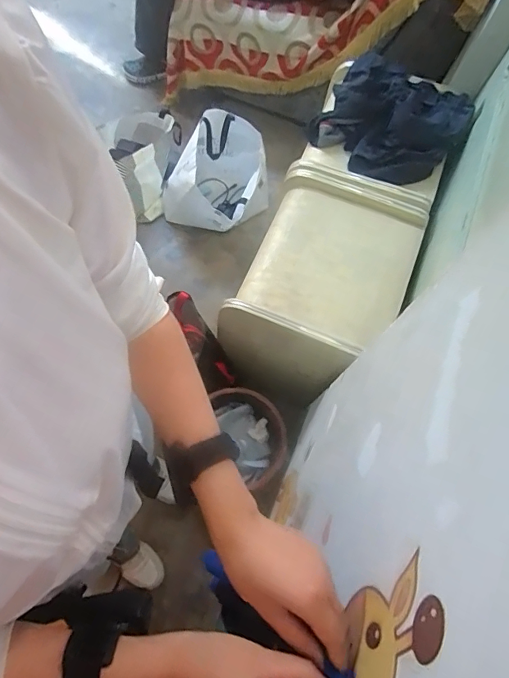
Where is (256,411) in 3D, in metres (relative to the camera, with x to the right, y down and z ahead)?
(0.000, 0.198, 1.203)

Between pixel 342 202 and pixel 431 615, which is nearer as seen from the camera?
pixel 431 615

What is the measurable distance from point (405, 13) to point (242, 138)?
585 mm

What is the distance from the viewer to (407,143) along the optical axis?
1200 millimetres

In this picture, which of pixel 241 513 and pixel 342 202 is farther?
pixel 342 202

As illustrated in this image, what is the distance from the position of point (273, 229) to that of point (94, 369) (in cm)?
98.0

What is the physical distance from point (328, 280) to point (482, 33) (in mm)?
857

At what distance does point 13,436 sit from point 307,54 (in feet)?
5.635

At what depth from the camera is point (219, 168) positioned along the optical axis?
65.76 inches

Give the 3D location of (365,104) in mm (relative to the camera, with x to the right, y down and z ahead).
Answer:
(294, -639, 1223)

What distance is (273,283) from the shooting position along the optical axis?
1065 millimetres

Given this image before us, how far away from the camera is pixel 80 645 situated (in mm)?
317

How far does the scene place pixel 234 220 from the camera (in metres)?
1.509

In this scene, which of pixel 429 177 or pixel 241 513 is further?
pixel 429 177

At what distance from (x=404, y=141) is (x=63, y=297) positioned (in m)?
1.225

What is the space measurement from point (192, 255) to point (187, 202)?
19.6 centimetres

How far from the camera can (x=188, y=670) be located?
31.2 cm

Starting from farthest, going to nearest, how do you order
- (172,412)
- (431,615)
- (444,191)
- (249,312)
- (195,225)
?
1. (195,225)
2. (444,191)
3. (249,312)
4. (172,412)
5. (431,615)

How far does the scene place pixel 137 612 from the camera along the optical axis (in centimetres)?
35.2

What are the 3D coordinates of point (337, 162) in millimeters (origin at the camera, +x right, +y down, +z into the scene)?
(221, -483, 1223)

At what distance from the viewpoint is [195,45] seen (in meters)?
1.620

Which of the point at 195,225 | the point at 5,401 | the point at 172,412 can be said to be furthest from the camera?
the point at 195,225

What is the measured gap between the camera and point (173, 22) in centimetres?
156.7
